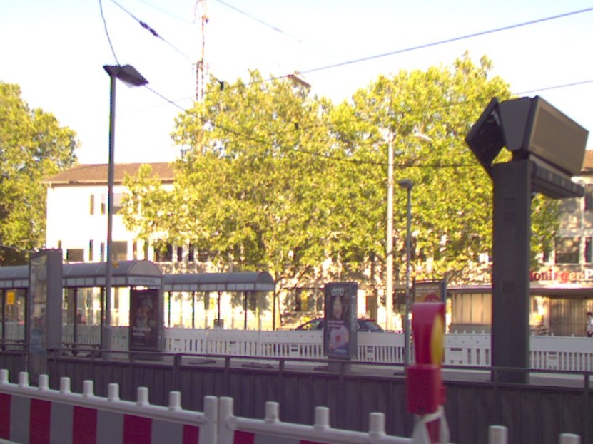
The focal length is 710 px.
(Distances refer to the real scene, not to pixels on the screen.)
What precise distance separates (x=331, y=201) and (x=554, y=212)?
14388mm

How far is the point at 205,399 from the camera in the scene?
764 centimetres

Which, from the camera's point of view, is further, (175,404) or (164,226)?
(164,226)

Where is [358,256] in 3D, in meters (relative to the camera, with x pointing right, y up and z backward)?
(3.97, -2.25, -47.46)

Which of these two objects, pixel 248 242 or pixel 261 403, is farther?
pixel 248 242

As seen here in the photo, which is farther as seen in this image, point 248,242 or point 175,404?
point 248,242

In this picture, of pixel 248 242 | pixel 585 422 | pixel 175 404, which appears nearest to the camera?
pixel 585 422

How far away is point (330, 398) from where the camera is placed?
6.93 meters

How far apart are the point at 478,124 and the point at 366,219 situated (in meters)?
37.8

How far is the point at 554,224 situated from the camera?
46.6 m

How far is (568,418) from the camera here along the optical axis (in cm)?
586

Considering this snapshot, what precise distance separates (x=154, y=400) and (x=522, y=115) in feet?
16.0

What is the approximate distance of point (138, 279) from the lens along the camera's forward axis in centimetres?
2061

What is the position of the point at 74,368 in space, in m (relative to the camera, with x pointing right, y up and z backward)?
(-2.86, -1.82, -8.81)

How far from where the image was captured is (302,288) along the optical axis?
5454cm

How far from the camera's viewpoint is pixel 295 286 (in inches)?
2148

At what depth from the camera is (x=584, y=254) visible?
52876 millimetres

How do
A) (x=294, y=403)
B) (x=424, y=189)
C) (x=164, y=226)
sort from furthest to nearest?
(x=164, y=226), (x=424, y=189), (x=294, y=403)

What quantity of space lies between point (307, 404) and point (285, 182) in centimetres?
3615

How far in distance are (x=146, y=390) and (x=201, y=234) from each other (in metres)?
39.6

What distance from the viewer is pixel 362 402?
22.0 ft

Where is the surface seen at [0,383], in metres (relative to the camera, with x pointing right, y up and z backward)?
(-4.57, -2.40, -10.38)

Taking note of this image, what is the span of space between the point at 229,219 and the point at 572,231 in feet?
84.4
